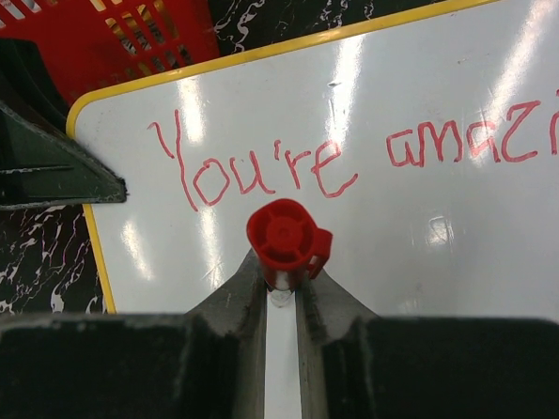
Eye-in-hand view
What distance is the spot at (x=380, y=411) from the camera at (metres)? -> 0.032 metres.
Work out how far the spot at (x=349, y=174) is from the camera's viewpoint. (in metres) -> 0.203 metres.
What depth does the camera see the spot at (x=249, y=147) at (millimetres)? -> 214 millimetres.
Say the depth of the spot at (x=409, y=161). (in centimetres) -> 19.4 centimetres.
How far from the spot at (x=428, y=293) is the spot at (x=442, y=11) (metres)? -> 0.147 metres.
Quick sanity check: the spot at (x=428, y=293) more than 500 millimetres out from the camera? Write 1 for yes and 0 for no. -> 0
